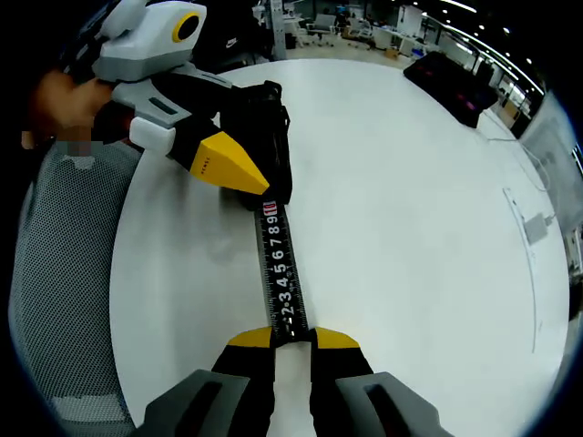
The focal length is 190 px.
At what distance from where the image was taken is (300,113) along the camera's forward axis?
21.4cm

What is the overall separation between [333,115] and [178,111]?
0.188m

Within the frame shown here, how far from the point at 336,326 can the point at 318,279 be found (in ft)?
0.125

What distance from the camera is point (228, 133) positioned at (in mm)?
121

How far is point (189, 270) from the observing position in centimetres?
14.4

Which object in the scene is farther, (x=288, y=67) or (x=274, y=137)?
(x=288, y=67)

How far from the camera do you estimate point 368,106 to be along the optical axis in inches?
8.84

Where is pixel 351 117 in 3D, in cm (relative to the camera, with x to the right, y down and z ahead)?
(7.4, -14.7, 21.0)

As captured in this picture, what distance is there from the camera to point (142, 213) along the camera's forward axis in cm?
17.1

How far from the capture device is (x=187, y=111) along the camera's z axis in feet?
0.314

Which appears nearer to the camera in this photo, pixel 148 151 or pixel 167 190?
pixel 167 190

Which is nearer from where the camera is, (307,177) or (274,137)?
(274,137)

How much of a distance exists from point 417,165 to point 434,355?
0.198 meters

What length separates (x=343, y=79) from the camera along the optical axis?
266mm

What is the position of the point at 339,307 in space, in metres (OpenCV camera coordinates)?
(0.033, 0.055, 0.130)

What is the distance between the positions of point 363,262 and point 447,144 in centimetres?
24.5

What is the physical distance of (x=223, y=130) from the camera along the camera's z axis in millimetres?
124
